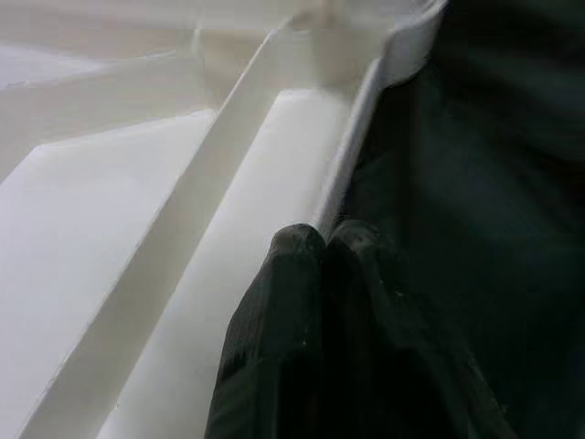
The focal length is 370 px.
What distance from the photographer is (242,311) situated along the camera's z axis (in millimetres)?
66

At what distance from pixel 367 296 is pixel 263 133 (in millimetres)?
120

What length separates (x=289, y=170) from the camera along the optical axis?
0.513 feet

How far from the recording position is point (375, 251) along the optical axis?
0.228 ft

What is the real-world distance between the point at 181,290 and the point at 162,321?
0.041 feet

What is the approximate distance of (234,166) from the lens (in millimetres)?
158

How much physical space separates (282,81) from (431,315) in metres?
0.14

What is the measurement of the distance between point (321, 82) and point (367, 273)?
13.6 cm

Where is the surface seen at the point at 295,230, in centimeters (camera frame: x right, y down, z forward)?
(0.0, 0.3, 8.6)

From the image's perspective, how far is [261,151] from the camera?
164 mm

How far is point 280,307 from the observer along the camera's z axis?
0.06 m

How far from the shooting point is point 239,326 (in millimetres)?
63

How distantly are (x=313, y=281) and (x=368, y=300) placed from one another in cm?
1.1

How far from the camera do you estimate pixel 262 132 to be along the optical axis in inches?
6.64

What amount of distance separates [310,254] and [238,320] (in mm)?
19

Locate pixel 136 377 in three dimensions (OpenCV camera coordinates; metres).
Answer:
(-0.049, 0.049, 0.114)

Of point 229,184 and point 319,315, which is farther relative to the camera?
point 229,184

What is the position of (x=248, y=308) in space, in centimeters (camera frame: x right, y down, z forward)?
(-0.8, 1.6, 6.4)

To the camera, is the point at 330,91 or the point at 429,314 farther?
the point at 330,91

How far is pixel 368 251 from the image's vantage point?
0.07 m
